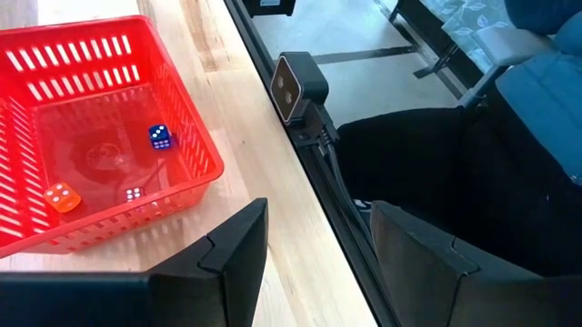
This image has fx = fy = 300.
If this photo were turned upside down, which would then appear higher in it: the orange die located at 60,197 or the blue die located at 160,136?
the orange die
To slide the orange die located at 60,197 horizontally in the image until it touches the blue die located at 160,136, which way does the orange die located at 60,197 move, right or left?
right
Would a small move of the gripper to the camera's right take it farther from the orange die located at 60,197?
yes
